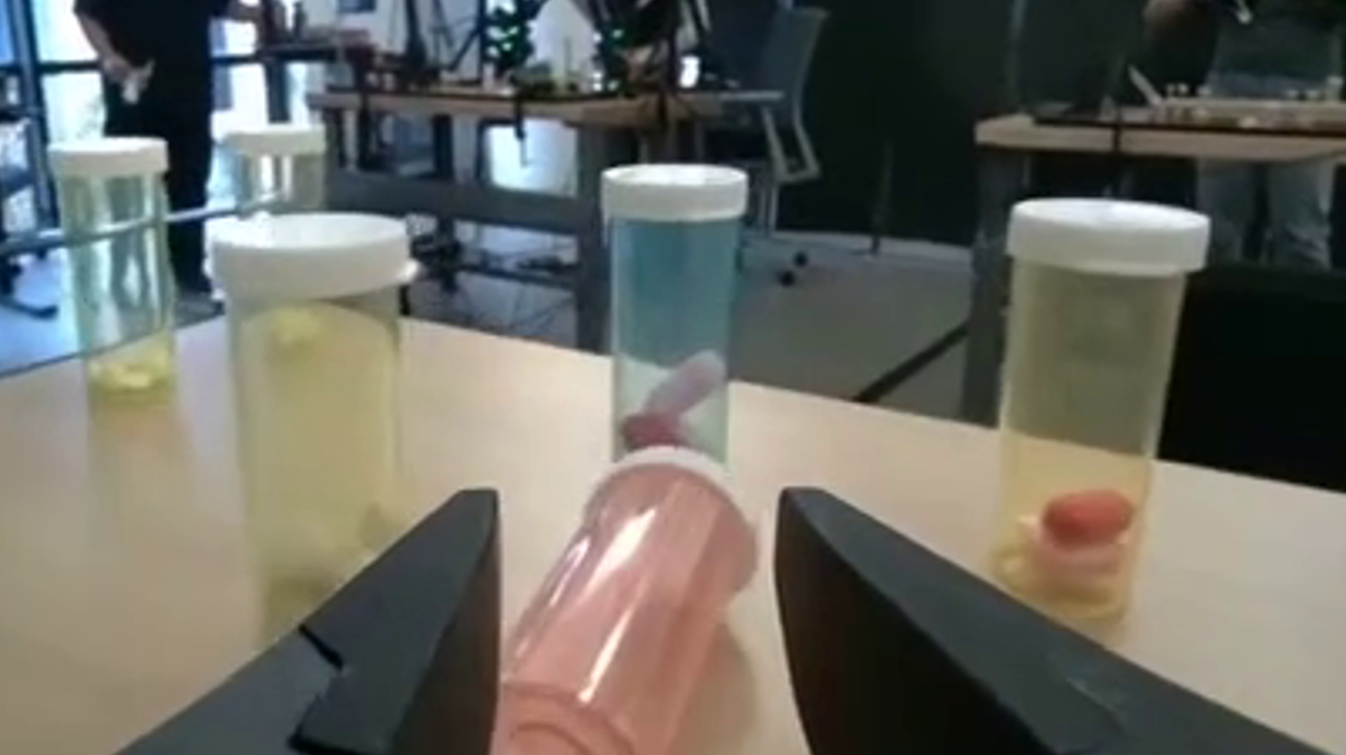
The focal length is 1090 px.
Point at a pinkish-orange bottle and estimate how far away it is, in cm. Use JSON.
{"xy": [622, 619], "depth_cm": 13.3}
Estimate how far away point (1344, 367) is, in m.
2.10
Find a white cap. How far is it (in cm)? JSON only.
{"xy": [1072, 233], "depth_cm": 15.5}
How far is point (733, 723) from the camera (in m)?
0.15
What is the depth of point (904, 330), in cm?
367.9
